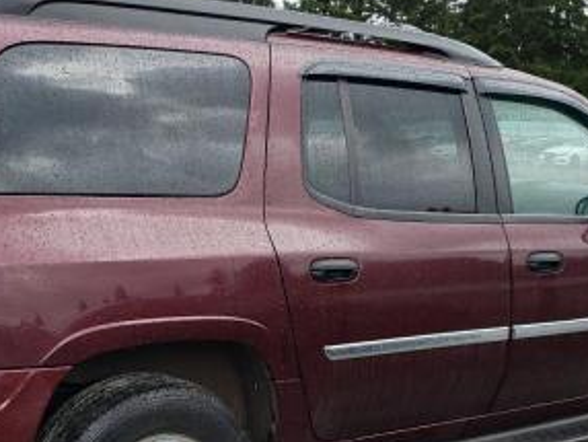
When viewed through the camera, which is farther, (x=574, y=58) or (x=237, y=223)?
(x=574, y=58)

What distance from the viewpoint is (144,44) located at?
10.7ft

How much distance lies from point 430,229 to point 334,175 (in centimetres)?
43

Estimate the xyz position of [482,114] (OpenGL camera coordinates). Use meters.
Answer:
(0.72, 0.40, -4.12)

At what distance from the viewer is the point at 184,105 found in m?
3.30

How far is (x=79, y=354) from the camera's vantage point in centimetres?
289

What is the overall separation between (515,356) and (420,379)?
1.59ft

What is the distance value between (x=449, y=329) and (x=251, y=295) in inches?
34.4

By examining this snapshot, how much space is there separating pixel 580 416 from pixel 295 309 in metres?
1.72

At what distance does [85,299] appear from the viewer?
2.89 m

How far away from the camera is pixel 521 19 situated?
62769mm

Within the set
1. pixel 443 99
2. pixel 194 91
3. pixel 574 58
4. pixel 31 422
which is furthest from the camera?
pixel 574 58

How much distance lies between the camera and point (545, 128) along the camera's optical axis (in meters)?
4.40

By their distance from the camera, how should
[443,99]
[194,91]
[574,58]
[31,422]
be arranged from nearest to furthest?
[31,422]
[194,91]
[443,99]
[574,58]

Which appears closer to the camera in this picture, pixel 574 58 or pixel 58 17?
pixel 58 17

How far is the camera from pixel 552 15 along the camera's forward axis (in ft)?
208

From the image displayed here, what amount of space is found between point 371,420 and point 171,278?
3.25 ft

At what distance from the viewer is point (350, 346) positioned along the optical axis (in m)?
3.47

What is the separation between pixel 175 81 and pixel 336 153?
0.63 metres

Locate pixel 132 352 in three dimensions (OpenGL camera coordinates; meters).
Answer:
(-0.49, -0.40, -3.13)

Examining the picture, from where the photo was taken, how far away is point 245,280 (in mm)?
3208

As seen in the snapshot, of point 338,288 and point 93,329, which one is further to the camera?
point 338,288

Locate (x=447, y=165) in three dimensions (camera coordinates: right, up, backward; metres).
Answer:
(0.56, 0.20, -3.95)
